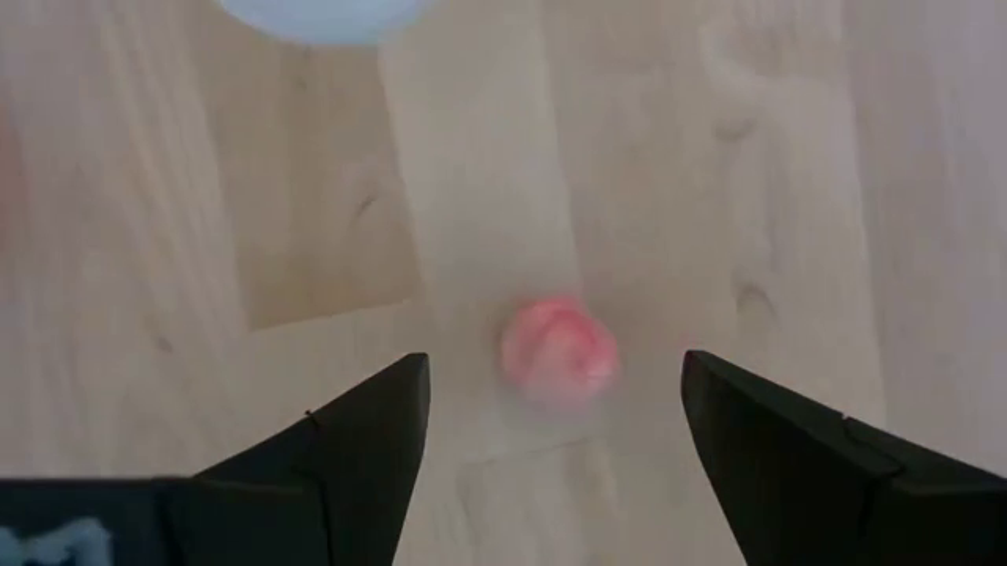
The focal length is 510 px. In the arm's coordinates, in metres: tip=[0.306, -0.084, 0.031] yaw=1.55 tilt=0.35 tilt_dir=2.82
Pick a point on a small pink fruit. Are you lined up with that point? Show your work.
Small pink fruit: at (557, 348)
Spot straight below the gripper: (535, 353)
Offset right in the image ≈ 0.006 m
Offset up in the image ≈ 0.001 m
Image right, in the arm's axes = (cos(yaw), sin(yaw)) = (cos(1.55), sin(1.55)) = (0.021, 1.000)
Image up, in the arm's axes = (-sin(yaw), cos(yaw)) = (-1.000, 0.021)
Move = offset right * image right + offset up * image up = 0.006 * (0.021, 1.000) + 0.001 * (-1.000, 0.021) = (-0.001, 0.006) m
New position = tip + move = (0.306, -0.084) + (-0.001, 0.006) = (0.305, -0.078) m
Length of the move = sqrt((-0.001)^2 + 0.006^2) = 0.006 m
Lined up (within 0.02 m)? 0.006 < 0.02, so yes
